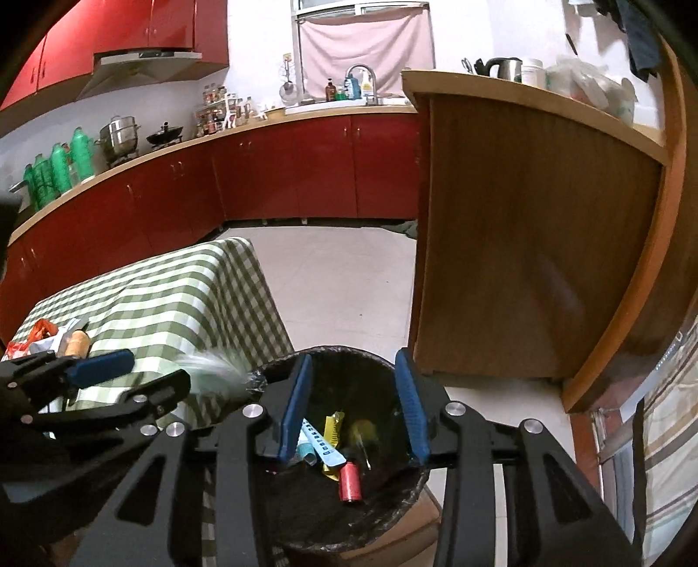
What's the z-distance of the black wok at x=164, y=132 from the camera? Roughly 123 centimetres.
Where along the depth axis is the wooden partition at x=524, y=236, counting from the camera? I'd say 43 centimetres.
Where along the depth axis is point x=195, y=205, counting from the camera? Point x=195, y=205 sits about 152 centimetres away.
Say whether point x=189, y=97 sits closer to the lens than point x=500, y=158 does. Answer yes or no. No
